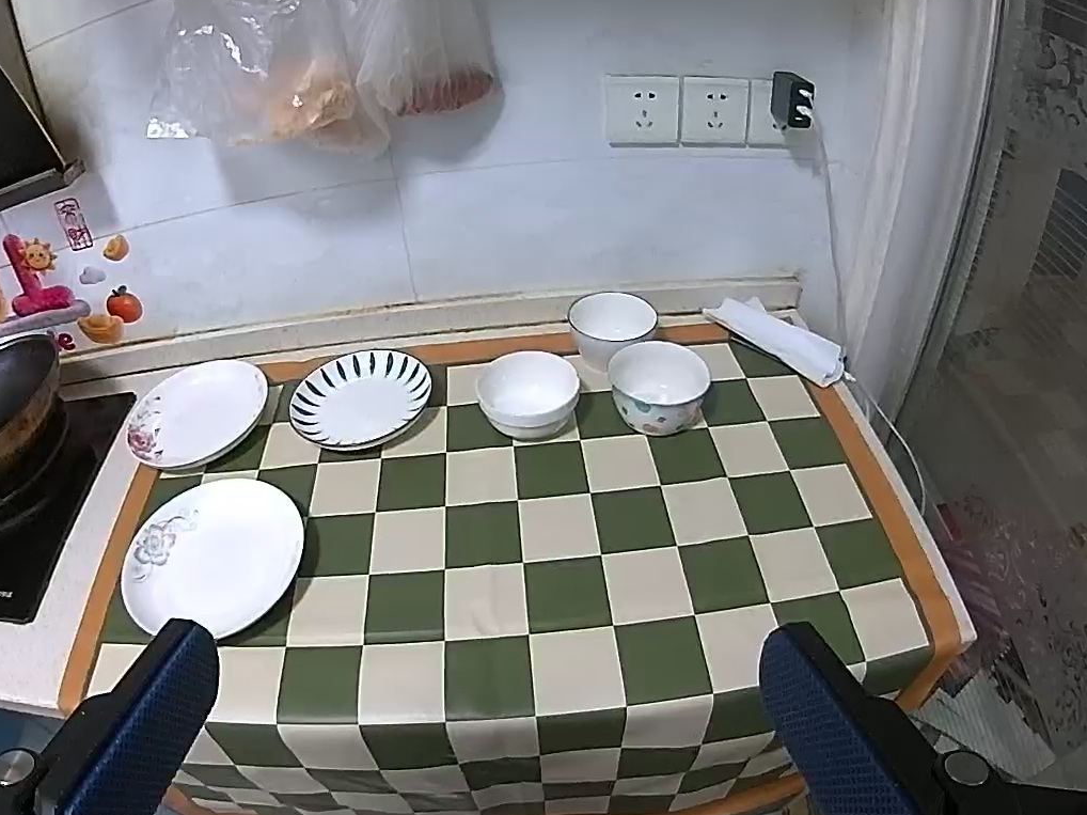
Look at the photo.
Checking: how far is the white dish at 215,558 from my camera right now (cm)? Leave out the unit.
66.8
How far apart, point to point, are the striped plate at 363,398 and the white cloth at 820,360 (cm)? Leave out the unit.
59.2
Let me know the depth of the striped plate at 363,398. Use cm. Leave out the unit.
83.7
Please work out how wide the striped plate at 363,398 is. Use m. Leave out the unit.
0.182
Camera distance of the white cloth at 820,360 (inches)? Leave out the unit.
30.4
